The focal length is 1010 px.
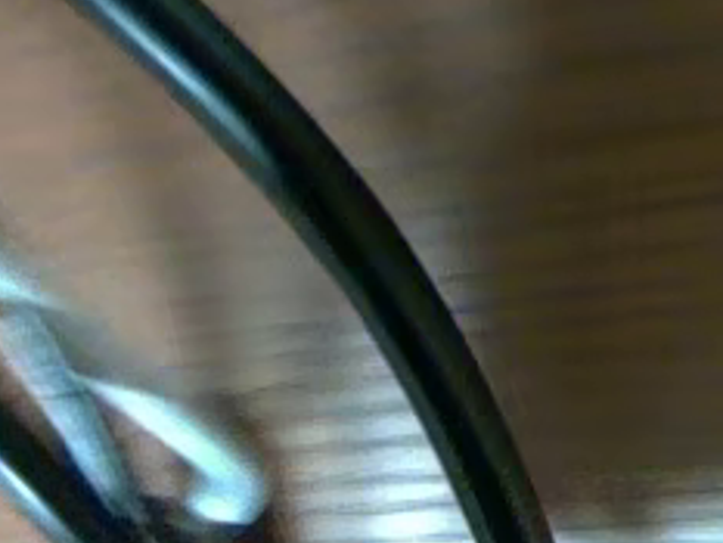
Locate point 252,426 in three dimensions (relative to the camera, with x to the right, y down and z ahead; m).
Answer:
(-0.012, 0.018, 0.117)

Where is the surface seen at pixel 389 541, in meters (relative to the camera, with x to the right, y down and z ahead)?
(0.003, 0.030, 0.113)

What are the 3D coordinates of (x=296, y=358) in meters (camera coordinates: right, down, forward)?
(-0.007, 0.010, 0.114)

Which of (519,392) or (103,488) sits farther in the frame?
(103,488)

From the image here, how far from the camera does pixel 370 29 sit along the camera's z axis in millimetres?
103

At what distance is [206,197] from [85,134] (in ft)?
0.050

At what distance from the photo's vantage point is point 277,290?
0.113 m

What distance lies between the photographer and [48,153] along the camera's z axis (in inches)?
4.69

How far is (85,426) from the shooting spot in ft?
0.411

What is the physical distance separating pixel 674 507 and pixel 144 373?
0.201ft

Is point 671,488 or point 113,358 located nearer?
point 671,488

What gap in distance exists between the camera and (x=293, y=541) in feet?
0.387

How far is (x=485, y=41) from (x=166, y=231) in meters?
0.041

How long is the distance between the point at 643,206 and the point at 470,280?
0.020m

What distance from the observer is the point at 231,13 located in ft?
0.356

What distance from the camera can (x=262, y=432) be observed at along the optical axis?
0.384 feet

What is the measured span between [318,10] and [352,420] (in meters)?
0.043

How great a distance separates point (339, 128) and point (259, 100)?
0.019m

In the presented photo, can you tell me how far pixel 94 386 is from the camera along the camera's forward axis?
0.404 feet

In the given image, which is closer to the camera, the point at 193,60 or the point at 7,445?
the point at 193,60

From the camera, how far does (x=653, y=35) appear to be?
0.093 meters
